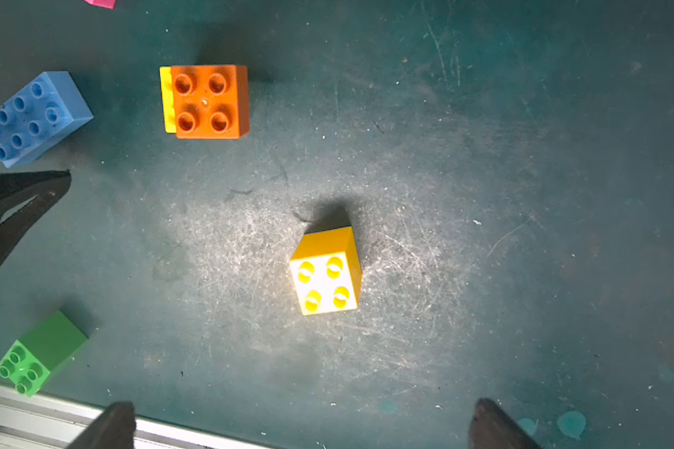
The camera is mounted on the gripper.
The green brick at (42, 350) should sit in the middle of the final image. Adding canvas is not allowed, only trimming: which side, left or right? right
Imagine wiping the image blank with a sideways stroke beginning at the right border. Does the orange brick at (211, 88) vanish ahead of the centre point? no
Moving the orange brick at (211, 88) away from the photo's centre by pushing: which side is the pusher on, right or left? right
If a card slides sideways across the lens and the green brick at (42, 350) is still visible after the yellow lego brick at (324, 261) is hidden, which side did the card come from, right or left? right
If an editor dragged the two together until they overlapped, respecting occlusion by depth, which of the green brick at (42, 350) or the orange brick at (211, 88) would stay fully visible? the orange brick
